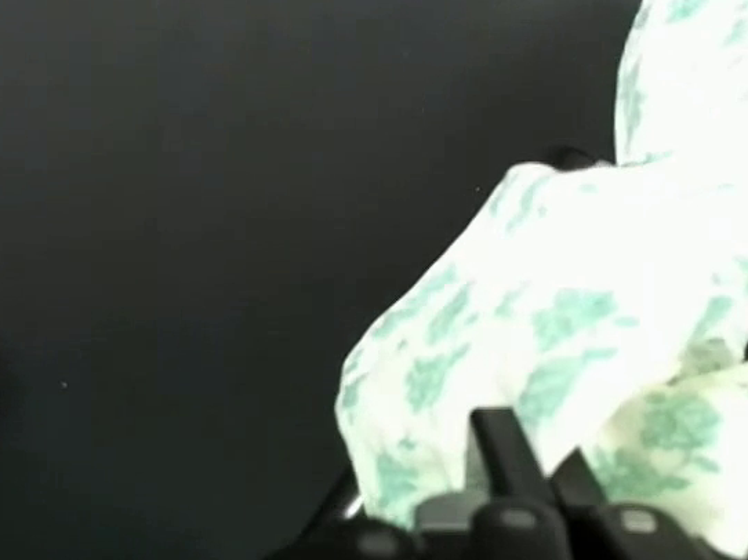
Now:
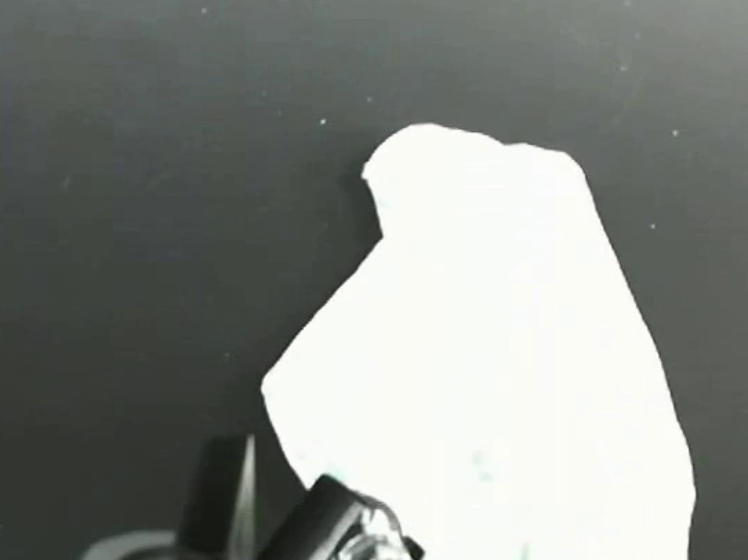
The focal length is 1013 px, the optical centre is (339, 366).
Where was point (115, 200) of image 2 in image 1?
out of view
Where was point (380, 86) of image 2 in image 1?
out of view
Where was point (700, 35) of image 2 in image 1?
out of view
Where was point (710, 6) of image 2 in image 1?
out of view
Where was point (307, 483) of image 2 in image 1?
hidden
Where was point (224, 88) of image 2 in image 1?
out of view
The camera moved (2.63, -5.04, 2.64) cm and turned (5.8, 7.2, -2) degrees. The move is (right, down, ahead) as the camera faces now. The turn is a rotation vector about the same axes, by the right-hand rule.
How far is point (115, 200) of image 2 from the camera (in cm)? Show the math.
Match in image 1: out of view, so can't triangulate
Depth by eye ≈ 35.4 cm
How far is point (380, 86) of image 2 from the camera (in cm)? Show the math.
Match in image 1: out of view, so can't triangulate
Depth by eye ≈ 34.0 cm
